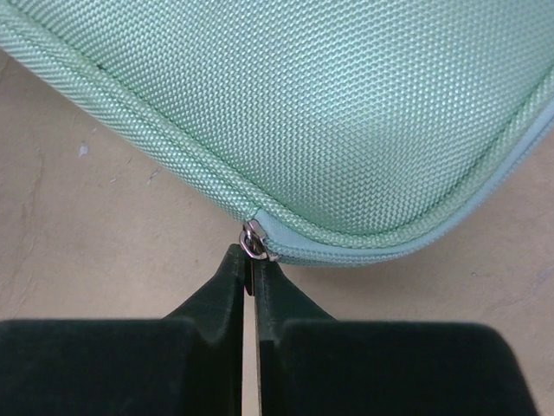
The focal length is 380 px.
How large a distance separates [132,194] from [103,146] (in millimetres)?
30

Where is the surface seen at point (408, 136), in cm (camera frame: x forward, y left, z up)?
(14.0, -4.8, 2.6)

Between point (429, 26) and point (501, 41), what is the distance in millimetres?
27

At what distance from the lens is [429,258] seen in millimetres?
210

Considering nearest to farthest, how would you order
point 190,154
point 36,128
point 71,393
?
point 71,393, point 190,154, point 36,128

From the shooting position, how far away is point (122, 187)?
20.2 centimetres

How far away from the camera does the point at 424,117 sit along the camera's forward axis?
0.459 feet

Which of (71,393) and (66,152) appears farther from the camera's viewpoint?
(66,152)

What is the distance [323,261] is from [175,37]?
0.097 metres

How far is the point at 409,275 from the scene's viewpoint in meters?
0.211

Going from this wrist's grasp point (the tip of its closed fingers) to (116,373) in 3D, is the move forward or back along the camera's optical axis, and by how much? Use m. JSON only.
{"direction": "back", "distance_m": 0.118}

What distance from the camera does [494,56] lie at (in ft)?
0.463

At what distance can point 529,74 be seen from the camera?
14.4 centimetres

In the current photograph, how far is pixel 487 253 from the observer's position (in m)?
0.210

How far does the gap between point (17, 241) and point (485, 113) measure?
239 millimetres

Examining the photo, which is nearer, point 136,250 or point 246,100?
point 246,100

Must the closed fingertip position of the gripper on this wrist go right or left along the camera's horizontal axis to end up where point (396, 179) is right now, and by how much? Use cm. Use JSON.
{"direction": "right", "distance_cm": 5.4}

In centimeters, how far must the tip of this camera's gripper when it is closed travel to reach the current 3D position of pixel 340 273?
7.9

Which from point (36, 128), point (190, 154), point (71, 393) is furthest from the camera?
point (36, 128)

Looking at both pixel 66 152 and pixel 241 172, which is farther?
pixel 66 152

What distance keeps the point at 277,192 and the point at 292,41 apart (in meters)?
0.055

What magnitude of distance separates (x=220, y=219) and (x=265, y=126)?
0.081 meters

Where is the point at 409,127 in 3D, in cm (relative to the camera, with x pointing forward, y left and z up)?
(14.0, -4.8, 2.9)

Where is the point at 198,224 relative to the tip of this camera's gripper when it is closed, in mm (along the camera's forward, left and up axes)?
(56, 33, 8)

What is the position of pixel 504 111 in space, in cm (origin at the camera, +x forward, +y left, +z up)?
(14.3, -8.3, 3.5)

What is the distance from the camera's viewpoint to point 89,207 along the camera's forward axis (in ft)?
0.664

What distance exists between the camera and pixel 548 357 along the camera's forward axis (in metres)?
0.219
